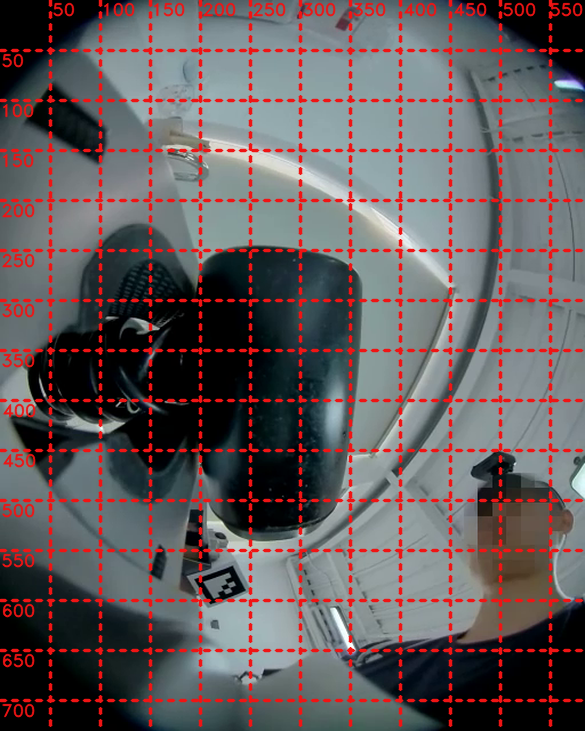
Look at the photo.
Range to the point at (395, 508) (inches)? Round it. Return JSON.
{"estimate_in": 58}
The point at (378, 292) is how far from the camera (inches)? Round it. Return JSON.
{"estimate_in": 34}
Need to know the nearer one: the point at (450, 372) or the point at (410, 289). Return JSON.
{"estimate": "point at (410, 289)"}
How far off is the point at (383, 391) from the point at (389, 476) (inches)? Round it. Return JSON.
{"estimate_in": 42}
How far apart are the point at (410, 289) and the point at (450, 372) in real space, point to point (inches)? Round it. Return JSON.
{"estimate_in": 32}
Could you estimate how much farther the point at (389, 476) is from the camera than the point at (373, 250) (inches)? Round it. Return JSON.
{"estimate_in": 29}
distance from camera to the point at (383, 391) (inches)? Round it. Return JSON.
{"estimate_in": 47}
